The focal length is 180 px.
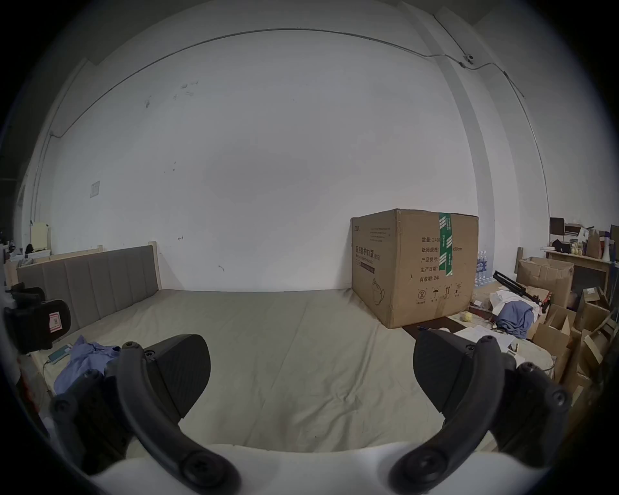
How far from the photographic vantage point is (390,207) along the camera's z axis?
1.244 meters

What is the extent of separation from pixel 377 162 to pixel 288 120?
0.725 metres

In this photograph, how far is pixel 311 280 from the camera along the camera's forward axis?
125.0 centimetres

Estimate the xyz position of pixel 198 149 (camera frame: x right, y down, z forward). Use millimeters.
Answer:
(-840, -748, 1102)

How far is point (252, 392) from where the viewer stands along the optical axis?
36.2 cm

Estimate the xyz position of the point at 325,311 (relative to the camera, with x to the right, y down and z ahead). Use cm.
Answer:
(8.0, 31.9, 88.8)

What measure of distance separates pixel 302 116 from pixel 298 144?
251 mm

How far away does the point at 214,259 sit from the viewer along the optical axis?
1185 millimetres

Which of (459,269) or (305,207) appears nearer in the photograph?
(459,269)

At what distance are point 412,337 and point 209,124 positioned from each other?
184.2 cm

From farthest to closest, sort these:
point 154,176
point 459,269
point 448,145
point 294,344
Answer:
point 448,145, point 154,176, point 459,269, point 294,344

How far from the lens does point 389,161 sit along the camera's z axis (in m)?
1.214

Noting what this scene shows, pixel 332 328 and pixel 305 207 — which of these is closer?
pixel 332 328

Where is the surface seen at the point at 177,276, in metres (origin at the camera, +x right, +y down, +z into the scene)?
(-1.014, 0.219, 1.165)

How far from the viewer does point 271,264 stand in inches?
48.04

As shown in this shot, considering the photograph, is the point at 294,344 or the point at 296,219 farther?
the point at 296,219

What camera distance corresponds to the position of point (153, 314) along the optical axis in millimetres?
700

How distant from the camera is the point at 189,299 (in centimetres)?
98.1

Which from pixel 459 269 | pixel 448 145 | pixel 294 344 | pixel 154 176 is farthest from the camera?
pixel 448 145

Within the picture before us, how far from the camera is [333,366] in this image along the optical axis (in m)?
0.475

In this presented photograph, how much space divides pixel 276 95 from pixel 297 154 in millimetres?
584

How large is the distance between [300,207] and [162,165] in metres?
1.203

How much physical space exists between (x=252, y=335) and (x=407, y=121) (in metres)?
1.860
